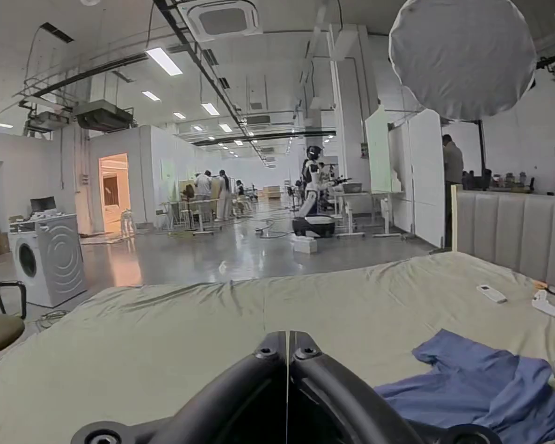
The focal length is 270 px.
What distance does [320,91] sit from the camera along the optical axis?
733.6 centimetres

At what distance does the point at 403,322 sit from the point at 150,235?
6.49 metres

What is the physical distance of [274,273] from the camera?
9.325ft

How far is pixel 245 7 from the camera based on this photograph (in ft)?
8.67

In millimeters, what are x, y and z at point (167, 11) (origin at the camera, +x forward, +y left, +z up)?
(2843, 1621, 3012)

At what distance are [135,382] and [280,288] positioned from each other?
71.2cm

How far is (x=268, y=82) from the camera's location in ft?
26.49

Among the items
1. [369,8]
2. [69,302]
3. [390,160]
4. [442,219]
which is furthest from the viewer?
[369,8]

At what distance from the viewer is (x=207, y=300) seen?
1038mm

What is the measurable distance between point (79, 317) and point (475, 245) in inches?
73.40

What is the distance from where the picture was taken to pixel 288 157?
7.90 m

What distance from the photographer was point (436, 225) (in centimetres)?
288.6

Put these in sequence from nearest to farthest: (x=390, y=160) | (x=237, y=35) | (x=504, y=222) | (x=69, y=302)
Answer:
1. (x=504, y=222)
2. (x=69, y=302)
3. (x=237, y=35)
4. (x=390, y=160)

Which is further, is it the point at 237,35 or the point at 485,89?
the point at 237,35

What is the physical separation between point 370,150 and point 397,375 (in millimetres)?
4804

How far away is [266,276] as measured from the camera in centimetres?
280.3

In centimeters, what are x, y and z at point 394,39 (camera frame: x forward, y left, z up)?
(111.8, -62.2, 98.1)

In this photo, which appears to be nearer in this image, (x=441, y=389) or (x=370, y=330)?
(x=441, y=389)

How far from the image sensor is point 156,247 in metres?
4.80

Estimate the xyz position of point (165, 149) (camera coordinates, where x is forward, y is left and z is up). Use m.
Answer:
(7.395, 3.380, 2.151)

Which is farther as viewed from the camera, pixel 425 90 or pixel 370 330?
pixel 425 90

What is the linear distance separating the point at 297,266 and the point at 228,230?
3.28 metres

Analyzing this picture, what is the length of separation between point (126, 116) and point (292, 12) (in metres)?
5.25
